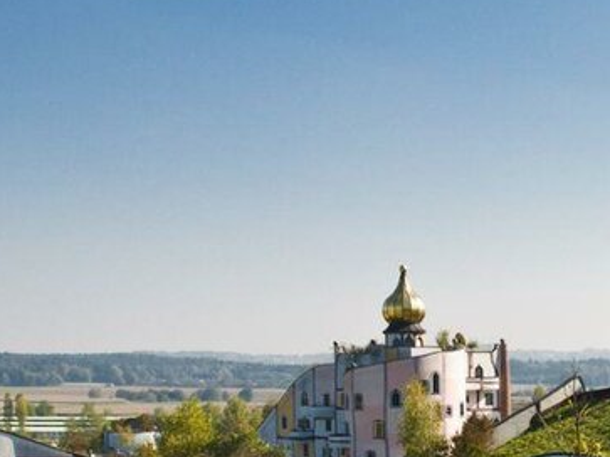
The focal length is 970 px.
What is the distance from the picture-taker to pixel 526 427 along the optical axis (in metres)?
50.3

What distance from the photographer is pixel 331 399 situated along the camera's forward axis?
65.4m

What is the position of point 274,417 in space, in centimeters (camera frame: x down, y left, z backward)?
(1414, 224, -7148)

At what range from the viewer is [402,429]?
5344cm

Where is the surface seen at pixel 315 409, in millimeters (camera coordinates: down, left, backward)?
(12435, -699, -65773)

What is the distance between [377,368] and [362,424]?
3676 mm

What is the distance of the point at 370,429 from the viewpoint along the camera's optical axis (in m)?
59.1

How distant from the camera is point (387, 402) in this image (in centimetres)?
5840

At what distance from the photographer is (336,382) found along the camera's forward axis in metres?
64.8

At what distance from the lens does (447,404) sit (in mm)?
58718

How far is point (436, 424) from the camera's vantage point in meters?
53.4

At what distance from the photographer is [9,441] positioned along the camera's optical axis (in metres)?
51.1

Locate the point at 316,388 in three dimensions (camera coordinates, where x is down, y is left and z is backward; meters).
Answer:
(11.24, -0.83, -67.01)
